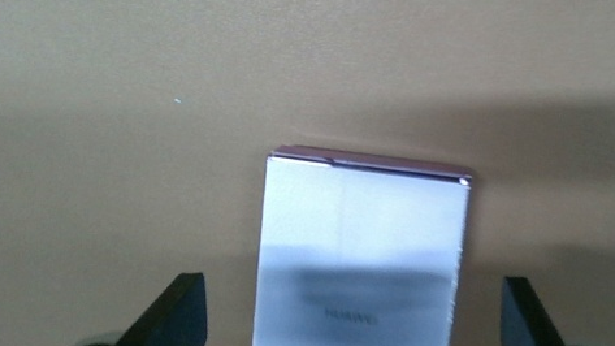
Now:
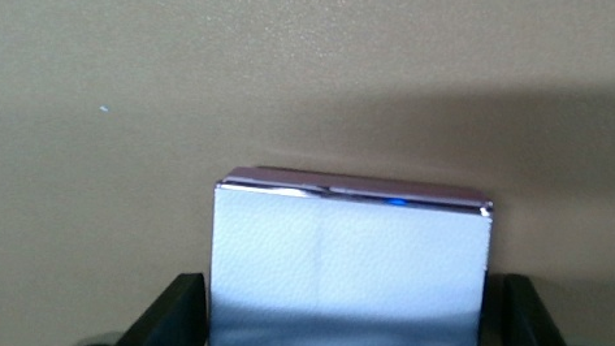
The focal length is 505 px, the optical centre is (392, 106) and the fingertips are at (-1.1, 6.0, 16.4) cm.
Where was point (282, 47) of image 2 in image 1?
[316, 57]
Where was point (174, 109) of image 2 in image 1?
[232, 102]
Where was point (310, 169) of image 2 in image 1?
[335, 149]
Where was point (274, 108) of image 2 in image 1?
[309, 102]
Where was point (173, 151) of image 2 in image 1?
[230, 134]
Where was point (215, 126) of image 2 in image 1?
[263, 115]
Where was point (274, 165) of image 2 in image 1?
[309, 145]
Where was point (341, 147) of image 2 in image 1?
[359, 133]
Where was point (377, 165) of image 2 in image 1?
[387, 147]
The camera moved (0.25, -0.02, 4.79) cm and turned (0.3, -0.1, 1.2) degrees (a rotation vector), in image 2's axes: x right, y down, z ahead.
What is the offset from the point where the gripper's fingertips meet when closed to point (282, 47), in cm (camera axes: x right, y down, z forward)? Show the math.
Match in image 1: (316, 57)
Lens distortion: small
Without the rotation = (316, 57) rotated by (-0.3, 0.1, -1.2) degrees = (316, 61)
Shift in x = 316 - 282 = 34 px
Pixels from centre = 316 - 392 = -76 px
Depth = (focal length · move right - pixels from centre · move ahead) / shift = (505 · 0.25 - (-76) · 4.79) / 34 = (126.25 - (-364.04)) / 34 = 490.29 / 34 = 14.4 cm
Right of the camera = (x - centre x) · depth / focal length = (282 - 392) · 14.4 / 505 = -3.1 cm
Down from the camera = (y - centre y) · depth / focal length = (47 - 106) · 14.4 / 505 = -1.7 cm
Offset = (right, down, depth) - fingertips = (-3.1, -1.7, 14.4) - (-1.1, 6.0, 16.4) = (-2.0, -7.7, -2.0) cm
Between the fingers? no
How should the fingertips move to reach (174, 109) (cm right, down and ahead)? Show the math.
Match in image 1: (232, 102)
Lens distortion: small
Without the rotation = (232, 102) rotated by (-0.3, 0.1, -1.2) degrees = (233, 108)
Shift in x = 233 - 174 = 59 px
Pixels from centre = 233 - 392 = -159 px
Depth = (focal length · move right - pixels from centre · move ahead) / shift = (505 · 0.25 - (-159) · 4.79) / 59 = (126.25 - (-761.61)) / 59 = 887.86 / 59 = 15.0 cm
Right of the camera = (x - centre x) · depth / focal length = (174 - 392) · 15.0 / 505 = -6.5 cm
Down from the camera = (y - centre y) · depth / focal length = (109 - 106) · 15.0 / 505 = 0.1 cm
Offset = (right, down, depth) - fingertips = (-6.5, 0.1, 15.0) - (-1.1, 6.0, 16.4) = (-5.4, -5.9, -1.4) cm
Between the fingers? no
